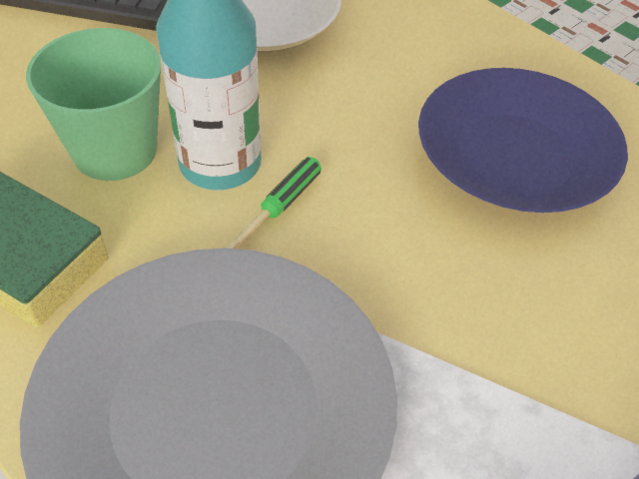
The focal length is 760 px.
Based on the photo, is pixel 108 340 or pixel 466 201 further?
pixel 466 201

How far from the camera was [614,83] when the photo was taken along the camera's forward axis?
0.645 m

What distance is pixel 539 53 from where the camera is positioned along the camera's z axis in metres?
0.667

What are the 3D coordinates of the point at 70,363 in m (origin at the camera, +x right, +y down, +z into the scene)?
(-0.146, 0.073, 0.443)

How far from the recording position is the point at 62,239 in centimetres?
47.9

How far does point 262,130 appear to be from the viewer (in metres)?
0.596

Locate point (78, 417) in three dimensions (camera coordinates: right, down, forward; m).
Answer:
(-0.136, 0.101, 0.427)

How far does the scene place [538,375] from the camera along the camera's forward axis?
1.531 feet

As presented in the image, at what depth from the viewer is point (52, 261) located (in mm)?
468

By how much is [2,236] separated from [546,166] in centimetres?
39.0

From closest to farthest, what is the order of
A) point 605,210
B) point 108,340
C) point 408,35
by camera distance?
point 108,340 < point 605,210 < point 408,35

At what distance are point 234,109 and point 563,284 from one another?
25.1 centimetres

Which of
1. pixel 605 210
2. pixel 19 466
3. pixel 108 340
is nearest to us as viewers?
pixel 19 466

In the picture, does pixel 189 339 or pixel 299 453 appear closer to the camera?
pixel 299 453

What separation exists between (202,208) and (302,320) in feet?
0.414

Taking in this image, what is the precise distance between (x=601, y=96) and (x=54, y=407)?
1.603ft

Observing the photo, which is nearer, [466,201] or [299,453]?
[299,453]

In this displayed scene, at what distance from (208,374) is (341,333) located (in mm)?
84

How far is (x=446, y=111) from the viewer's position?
0.594 m

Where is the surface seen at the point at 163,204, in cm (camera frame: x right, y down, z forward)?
(-11.3, -2.6, 54.5)

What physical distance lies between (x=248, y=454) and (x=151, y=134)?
244 mm

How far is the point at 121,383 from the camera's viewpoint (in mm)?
447

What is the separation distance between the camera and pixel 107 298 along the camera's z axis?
0.468 meters
